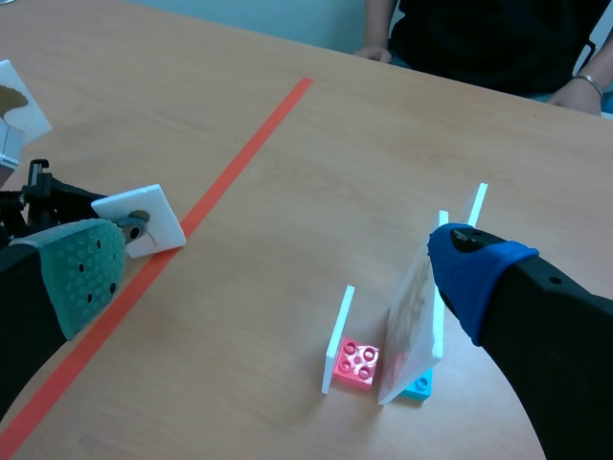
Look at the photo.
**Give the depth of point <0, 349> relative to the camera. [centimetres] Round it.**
7 centimetres.

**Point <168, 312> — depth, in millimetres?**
352 millimetres.

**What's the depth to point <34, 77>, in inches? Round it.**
23 inches.

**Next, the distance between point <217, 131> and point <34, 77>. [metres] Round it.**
0.34 metres.

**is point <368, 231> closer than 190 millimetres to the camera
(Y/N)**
N.

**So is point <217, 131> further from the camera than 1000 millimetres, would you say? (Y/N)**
N.

